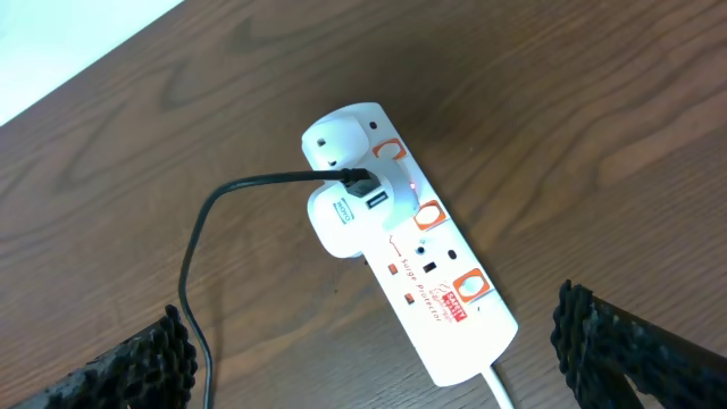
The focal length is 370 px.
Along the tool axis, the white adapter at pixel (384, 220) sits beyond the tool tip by 0.130 m.
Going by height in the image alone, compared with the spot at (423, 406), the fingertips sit higher.
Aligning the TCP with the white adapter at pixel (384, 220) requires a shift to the right.
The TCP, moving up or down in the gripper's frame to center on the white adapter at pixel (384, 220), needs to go 0.033 m down.
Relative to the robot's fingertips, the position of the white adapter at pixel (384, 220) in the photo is higher.
